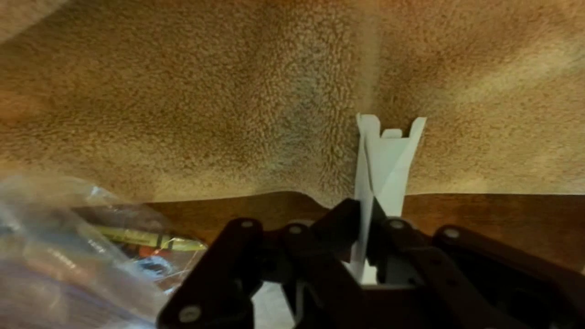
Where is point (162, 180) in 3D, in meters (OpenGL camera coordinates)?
(-0.072, -0.008, -0.181)

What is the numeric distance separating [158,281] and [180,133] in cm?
10.2

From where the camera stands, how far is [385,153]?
0.561 feet

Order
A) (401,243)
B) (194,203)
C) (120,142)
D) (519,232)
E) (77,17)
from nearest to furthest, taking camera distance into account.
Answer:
(401,243)
(77,17)
(120,142)
(194,203)
(519,232)

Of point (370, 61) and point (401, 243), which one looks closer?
point (401, 243)

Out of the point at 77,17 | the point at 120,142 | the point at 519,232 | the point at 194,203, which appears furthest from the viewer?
the point at 519,232

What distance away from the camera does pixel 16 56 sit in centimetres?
14.8

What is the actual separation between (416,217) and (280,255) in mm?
149

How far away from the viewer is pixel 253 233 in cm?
11.8

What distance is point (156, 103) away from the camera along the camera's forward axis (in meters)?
0.17

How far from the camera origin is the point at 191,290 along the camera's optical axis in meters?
0.09

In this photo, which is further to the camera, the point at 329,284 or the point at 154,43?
the point at 154,43

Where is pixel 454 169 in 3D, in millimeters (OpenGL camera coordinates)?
(99, -2, -209)

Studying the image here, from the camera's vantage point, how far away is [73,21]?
14.6 cm

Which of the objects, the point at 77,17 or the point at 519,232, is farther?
the point at 519,232

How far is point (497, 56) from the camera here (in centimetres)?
18.0

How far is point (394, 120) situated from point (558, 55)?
9.6 cm

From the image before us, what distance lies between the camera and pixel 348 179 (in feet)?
0.61

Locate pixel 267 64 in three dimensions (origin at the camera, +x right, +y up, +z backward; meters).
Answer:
(-0.014, 0.050, -0.165)

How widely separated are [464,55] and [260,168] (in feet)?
0.41

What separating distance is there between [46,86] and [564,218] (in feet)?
1.13

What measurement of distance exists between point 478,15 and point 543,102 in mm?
68

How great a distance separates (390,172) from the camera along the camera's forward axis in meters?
0.17
